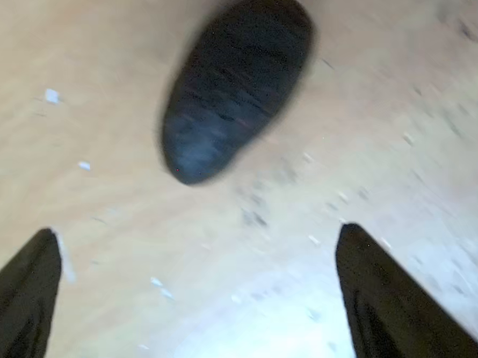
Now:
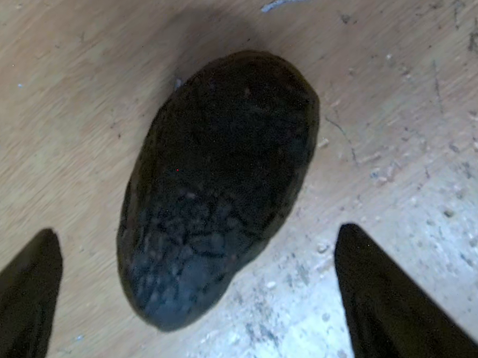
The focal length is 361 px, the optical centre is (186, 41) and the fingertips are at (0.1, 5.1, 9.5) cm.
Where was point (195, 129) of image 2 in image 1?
[225, 29]
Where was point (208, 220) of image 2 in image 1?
[228, 93]
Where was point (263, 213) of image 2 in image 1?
[270, 92]
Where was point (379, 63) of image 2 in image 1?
[369, 23]
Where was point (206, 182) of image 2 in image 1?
[229, 65]
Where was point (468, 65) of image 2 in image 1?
[436, 30]
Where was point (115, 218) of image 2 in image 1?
[152, 121]
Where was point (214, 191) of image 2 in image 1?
[234, 71]
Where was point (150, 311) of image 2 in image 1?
[179, 160]
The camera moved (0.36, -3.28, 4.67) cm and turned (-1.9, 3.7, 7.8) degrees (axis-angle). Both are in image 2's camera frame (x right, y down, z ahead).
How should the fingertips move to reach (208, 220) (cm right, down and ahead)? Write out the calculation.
Same point in image 1: (228, 93)
Lens distortion: small
With the camera's turn undone = (228, 93) rotated by (1.9, -3.7, -7.8) degrees = (210, 76)
Parallax in y = 76 - 220 = -144 px
Pixels from centre = 76 - 41 = 35 px
Depth = (focal length * move down - pixels from centre * move ahead) / parallax = (361 * (-3.28) - 35 * 4.67) / (-144) = (-1184.08 - 163.45) / (-144) = -1347.53 / (-144) = 9.4 cm
Right of the camera ~ 0.5 cm
Down from the camera ~ 4.3 cm
Offset = (right, down, depth) - fingertips = (0.5, 4.3, 9.4) - (0.1, 5.1, 9.5) = (0.4, -0.8, -0.1) cm
Between the fingers? yes
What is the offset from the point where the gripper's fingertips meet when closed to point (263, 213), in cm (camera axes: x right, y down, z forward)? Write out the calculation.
Same point in image 1: (270, 92)
Lens distortion: small
With the camera's turn undone = (270, 92) rotated by (1.9, -3.7, -7.8) degrees = (251, 69)
Parallax in y = 69 - 213 = -144 px
Pixels from centre = 69 - 41 = 28 px
Depth = (focal length * move down - pixels from centre * move ahead) / parallax = (361 * (-3.28) - 28 * 4.67) / (-144) = (-1184.08 - 130.76) / (-144) = -1314.84 / (-144) = 9.1 cm
Right of the camera ~ 1.9 cm
Down from the camera ~ 4.0 cm
Offset = (right, down, depth) - fingertips = (1.9, 4.0, 9.1) - (0.1, 5.1, 9.5) = (1.8, -1.1, -0.4) cm
Between the fingers? maybe
